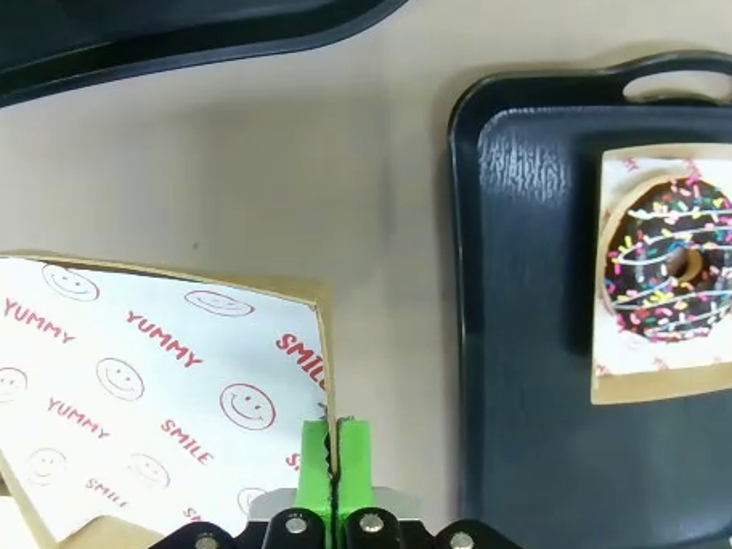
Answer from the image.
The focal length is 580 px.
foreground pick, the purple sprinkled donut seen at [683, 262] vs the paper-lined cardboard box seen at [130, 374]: The paper-lined cardboard box
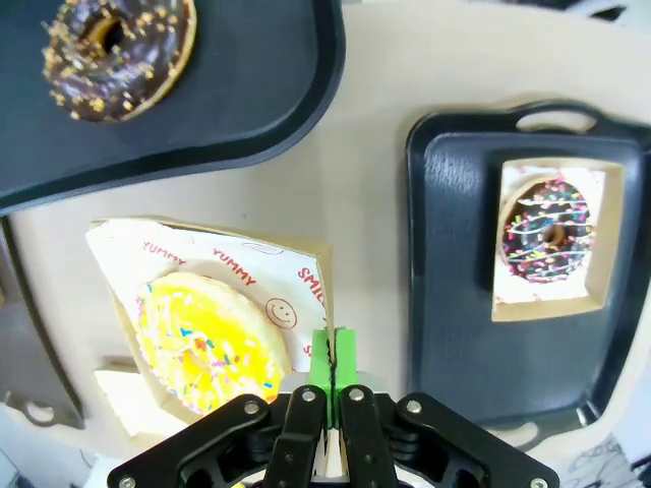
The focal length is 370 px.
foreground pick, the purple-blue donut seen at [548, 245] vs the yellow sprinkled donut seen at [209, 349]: The yellow sprinkled donut
